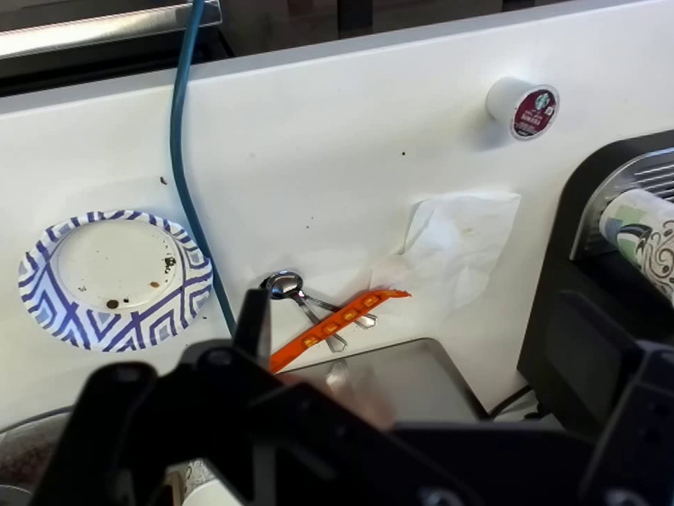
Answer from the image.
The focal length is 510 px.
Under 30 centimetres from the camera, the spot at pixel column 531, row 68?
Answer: No.
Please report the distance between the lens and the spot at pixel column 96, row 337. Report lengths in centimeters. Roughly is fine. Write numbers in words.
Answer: Forty-five centimetres.
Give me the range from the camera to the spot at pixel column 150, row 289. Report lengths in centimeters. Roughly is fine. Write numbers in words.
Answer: Forty-eight centimetres.
